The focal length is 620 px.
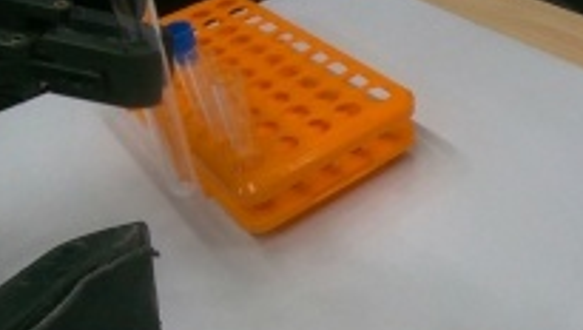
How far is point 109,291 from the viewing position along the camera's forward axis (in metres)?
0.079

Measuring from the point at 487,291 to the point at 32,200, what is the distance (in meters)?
0.312

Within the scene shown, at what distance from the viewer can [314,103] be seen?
381mm

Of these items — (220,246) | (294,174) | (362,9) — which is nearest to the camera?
(294,174)

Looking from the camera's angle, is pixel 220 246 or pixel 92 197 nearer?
pixel 220 246

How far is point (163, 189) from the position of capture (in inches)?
16.71

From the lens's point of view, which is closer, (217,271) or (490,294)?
(490,294)

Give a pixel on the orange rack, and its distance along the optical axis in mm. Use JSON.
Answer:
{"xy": [319, 115], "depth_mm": 370}

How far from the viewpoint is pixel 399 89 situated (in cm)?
36.9

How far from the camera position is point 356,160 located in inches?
14.64

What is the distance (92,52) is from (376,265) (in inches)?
6.92

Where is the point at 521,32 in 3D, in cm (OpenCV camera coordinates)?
(20.0, -11.6, 52.2)

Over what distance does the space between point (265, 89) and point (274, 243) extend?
10.5 cm

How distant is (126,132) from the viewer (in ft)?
1.613

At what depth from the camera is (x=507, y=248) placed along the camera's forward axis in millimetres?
317

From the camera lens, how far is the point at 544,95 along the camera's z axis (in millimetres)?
413

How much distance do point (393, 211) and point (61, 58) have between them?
0.197 meters

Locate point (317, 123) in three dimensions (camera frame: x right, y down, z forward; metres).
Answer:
(0.016, -0.024, 0.369)
